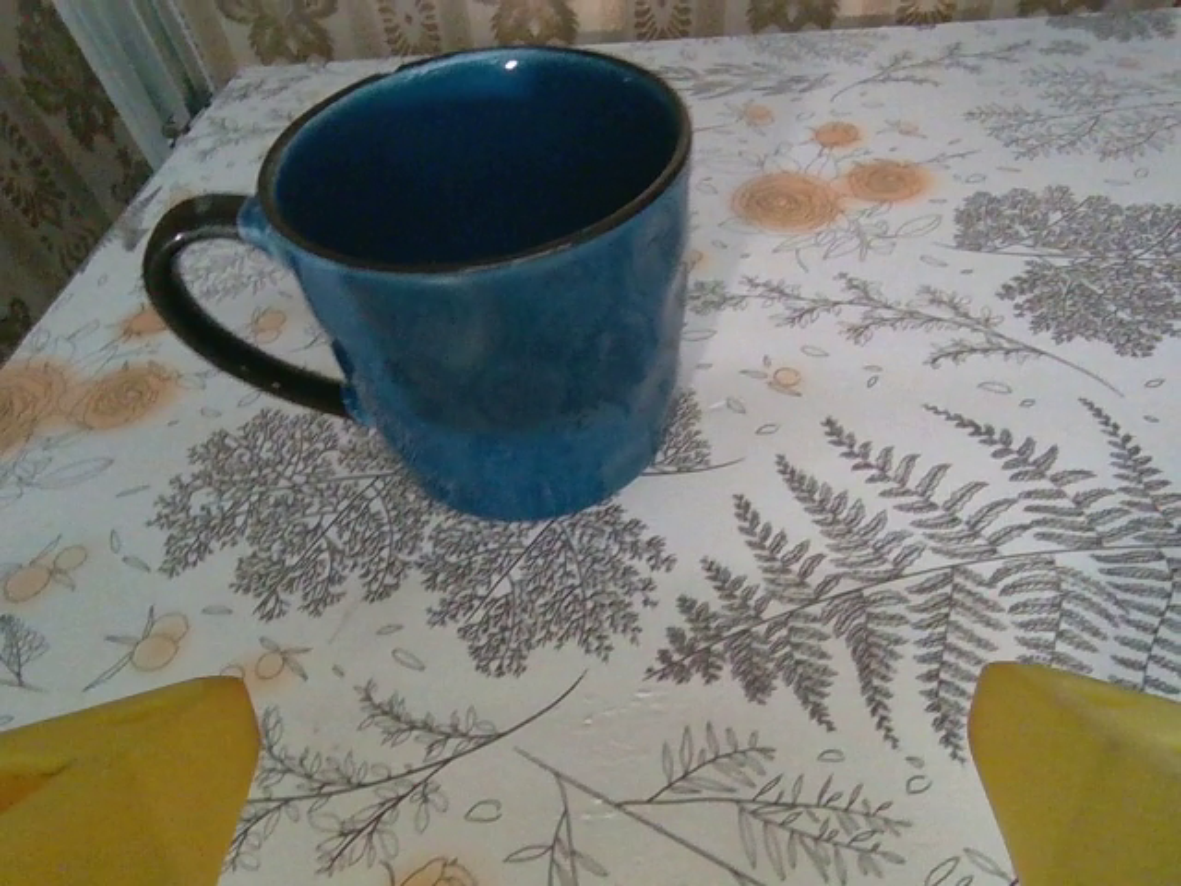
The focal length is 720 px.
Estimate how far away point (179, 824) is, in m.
0.080
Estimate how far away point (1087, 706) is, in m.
0.076
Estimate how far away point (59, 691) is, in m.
0.170
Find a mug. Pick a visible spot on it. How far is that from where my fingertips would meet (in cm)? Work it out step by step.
Where the fingertips would meet: at (610, 707), depth ~ 9.4 cm
Mug: at (484, 277), depth ~ 12.2 cm
Ahead = object depth - fingertip depth = 12.2 - 9.4 = 2.8 cm
Right of the fingertips ~ -2.1 cm
Down from the fingertips ~ -6.2 cm
Total distance = sqrt(ahead**2 + right**2 + down**2) = sqrt(2.8**2 + (-2.1)**2 + (-6.2)**2) = 7.1 cm
